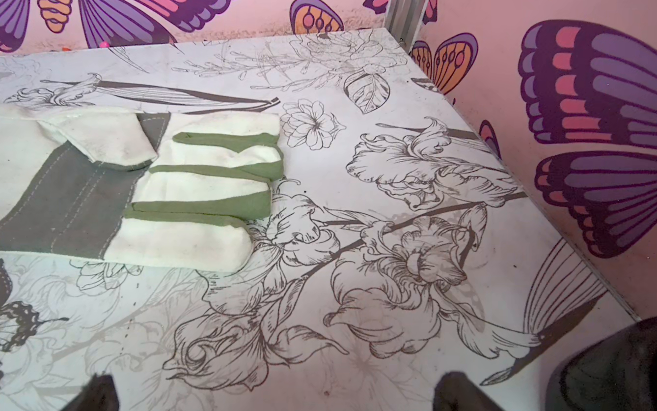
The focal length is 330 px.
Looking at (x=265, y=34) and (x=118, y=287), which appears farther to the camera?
(x=265, y=34)

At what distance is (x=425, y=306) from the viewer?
201 millimetres

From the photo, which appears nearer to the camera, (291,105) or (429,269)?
(429,269)

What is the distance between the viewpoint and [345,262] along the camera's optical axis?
0.690ft

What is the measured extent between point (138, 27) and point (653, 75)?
0.455 metres

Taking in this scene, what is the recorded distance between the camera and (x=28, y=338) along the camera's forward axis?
0.493 ft

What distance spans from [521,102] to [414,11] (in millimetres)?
193

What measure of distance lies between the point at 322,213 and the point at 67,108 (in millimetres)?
233

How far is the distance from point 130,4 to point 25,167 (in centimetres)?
22.5

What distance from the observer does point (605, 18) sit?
0.266m

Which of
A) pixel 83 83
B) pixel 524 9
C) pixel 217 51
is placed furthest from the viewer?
pixel 217 51

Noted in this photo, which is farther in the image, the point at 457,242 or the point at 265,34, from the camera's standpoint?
the point at 265,34

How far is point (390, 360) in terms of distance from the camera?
0.588 ft

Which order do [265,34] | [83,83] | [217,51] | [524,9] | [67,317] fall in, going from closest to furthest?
[67,317]
[83,83]
[524,9]
[217,51]
[265,34]

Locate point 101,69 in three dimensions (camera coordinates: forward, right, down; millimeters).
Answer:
(301, -228, -127)

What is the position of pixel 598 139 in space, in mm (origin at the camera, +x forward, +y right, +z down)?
(281, 197, -45)

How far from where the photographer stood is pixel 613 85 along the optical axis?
267 mm

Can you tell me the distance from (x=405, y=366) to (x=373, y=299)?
0.036 m

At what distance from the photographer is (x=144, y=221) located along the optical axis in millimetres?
195

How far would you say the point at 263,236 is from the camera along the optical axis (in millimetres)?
212

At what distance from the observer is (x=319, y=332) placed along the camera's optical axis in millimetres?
181

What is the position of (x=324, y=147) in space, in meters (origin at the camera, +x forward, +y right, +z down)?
(0.273, -0.005, -0.044)

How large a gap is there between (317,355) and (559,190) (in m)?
0.255
